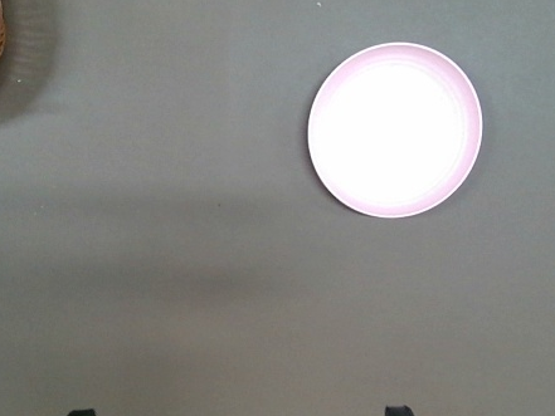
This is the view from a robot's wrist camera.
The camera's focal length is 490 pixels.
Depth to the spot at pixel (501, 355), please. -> About 61.4cm.
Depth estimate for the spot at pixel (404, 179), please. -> About 58.1cm.
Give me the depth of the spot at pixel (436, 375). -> About 62.3cm.
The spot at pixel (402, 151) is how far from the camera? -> About 57.8cm.
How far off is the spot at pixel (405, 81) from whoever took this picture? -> About 56.6cm.
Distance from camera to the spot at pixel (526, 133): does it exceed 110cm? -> No.
